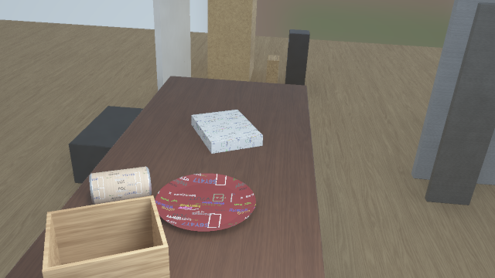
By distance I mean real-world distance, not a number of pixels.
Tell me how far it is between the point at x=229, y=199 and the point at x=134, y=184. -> ~206 mm
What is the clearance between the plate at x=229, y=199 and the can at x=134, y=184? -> ~12 mm
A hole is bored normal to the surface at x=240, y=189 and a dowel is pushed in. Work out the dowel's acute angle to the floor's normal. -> ~22 degrees
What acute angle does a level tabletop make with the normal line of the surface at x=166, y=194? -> ~69 degrees
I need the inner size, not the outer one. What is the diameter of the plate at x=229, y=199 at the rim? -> ~212 mm
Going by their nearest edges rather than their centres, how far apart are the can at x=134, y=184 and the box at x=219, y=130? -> ~213 mm
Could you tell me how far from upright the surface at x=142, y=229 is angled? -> ~0 degrees
